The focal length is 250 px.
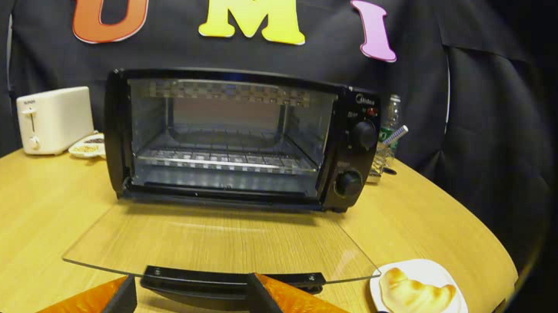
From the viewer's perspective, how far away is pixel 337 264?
0.781 ft

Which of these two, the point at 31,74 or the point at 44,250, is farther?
the point at 31,74

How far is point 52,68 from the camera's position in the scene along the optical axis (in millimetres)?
490

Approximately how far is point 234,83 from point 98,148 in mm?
349

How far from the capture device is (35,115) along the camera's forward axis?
0.971ft

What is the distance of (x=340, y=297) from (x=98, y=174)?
0.401 metres

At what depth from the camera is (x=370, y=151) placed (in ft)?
0.986

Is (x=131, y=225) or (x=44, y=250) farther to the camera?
(x=131, y=225)

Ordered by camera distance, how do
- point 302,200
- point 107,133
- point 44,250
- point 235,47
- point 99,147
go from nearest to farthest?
1. point 44,250
2. point 107,133
3. point 302,200
4. point 99,147
5. point 235,47

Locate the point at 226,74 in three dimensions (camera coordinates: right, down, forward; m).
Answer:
(-0.047, -0.095, 0.231)

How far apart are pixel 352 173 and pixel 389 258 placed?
0.425ft

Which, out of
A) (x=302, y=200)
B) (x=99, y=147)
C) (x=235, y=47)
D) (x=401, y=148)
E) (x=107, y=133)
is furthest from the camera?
(x=401, y=148)

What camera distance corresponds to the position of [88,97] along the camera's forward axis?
0.476 meters

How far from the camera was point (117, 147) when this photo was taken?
0.777 ft

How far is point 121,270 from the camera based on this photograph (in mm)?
162

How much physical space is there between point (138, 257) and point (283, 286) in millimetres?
152

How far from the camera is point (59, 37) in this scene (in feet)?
1.521

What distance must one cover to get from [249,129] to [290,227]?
242 mm

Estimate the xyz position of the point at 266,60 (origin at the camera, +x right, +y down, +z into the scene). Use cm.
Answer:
(-1.9, -32.5, 69.4)

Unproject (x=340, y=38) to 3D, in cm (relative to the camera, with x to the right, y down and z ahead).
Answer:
(24.1, -44.2, 73.0)

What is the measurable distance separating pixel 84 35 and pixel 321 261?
88.7 centimetres

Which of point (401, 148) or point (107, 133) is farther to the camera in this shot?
point (401, 148)

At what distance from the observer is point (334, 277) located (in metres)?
0.217
